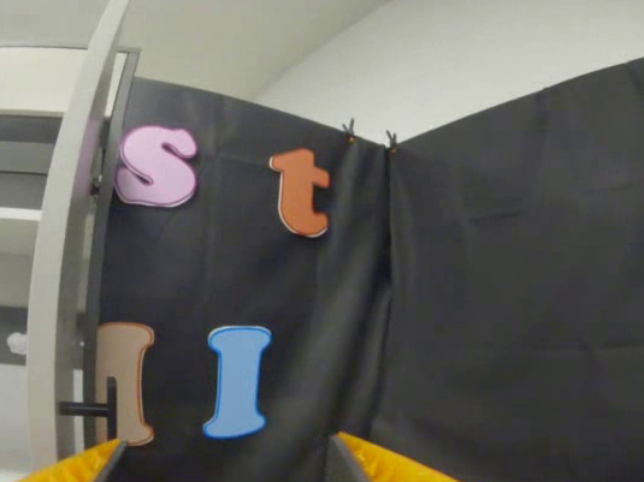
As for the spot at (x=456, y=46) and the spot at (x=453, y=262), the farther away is the spot at (x=456, y=46).
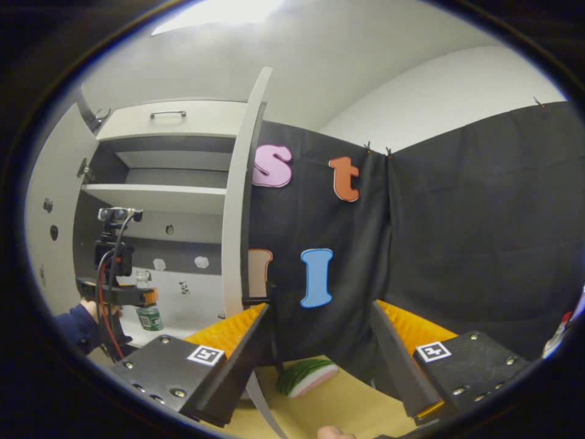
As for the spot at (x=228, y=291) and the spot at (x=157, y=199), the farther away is the spot at (x=157, y=199).
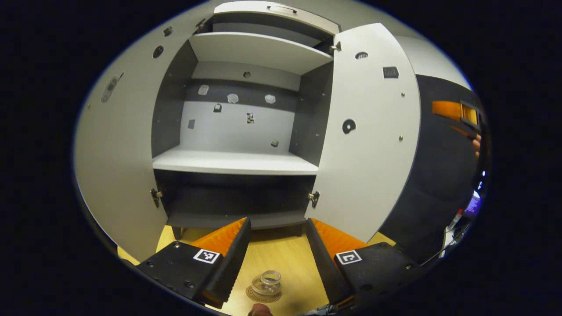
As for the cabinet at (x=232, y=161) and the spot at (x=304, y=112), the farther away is the spot at (x=304, y=112).
